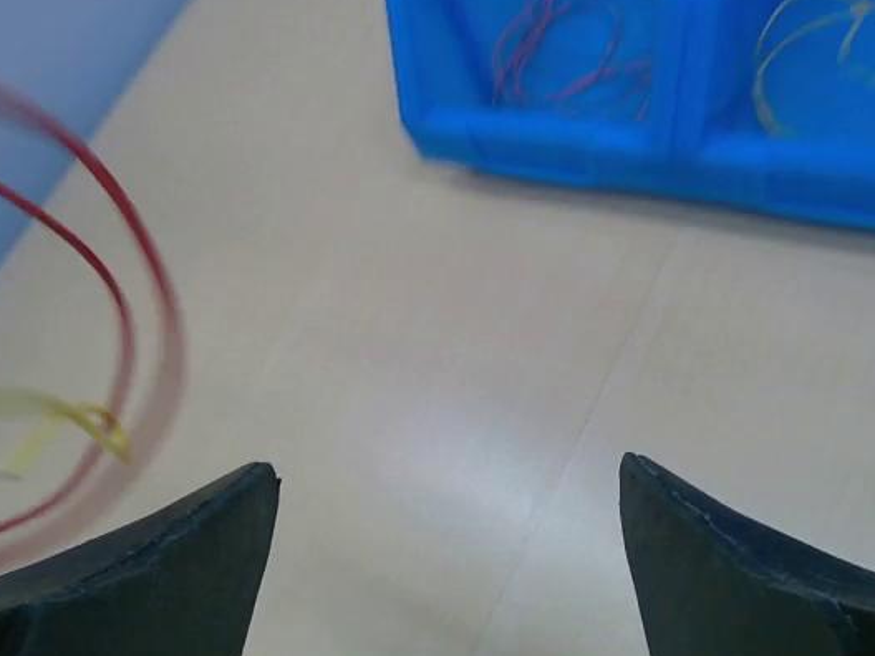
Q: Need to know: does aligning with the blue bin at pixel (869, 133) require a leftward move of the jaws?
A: no
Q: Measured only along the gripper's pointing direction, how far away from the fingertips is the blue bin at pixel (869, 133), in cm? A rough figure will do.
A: 23 cm
